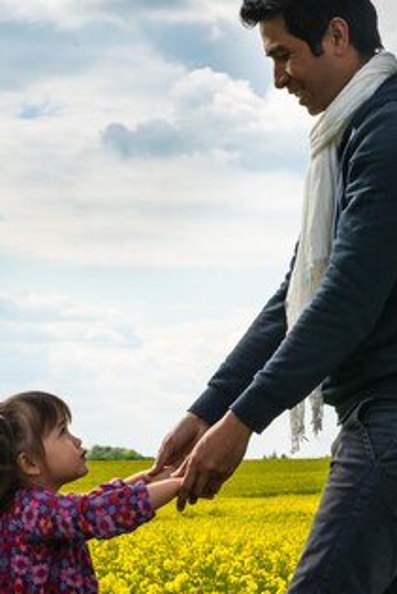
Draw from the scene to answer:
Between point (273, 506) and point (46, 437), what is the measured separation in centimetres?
1931

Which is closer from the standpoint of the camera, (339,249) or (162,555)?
(339,249)

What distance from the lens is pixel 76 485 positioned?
30.8 metres

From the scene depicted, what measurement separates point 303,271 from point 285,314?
1.35 feet

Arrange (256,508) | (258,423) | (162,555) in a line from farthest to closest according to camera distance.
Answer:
(256,508), (162,555), (258,423)

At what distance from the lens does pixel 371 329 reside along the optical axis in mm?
4363

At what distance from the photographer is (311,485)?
108 ft

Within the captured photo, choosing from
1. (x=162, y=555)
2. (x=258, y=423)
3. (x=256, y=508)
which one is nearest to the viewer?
(x=258, y=423)

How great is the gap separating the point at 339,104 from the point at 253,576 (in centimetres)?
784

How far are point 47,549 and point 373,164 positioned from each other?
1469mm

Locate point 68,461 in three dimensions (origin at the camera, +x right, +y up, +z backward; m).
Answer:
(-0.38, -0.49, -4.43)

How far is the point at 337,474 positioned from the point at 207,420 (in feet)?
2.61

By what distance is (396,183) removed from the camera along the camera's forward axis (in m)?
4.33

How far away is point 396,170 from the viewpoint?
4342 millimetres

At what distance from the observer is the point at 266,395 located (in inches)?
166

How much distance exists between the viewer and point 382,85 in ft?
15.0

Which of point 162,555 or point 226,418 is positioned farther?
point 162,555

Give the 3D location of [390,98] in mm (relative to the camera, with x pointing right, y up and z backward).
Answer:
(575, 595, -4507)

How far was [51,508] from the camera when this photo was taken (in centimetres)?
426

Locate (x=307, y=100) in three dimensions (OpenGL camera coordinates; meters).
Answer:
(0.34, 0.61, -4.67)

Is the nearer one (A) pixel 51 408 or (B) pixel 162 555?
(A) pixel 51 408

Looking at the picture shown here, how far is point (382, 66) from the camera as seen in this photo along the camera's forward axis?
4611 millimetres

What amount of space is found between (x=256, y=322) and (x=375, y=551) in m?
1.26
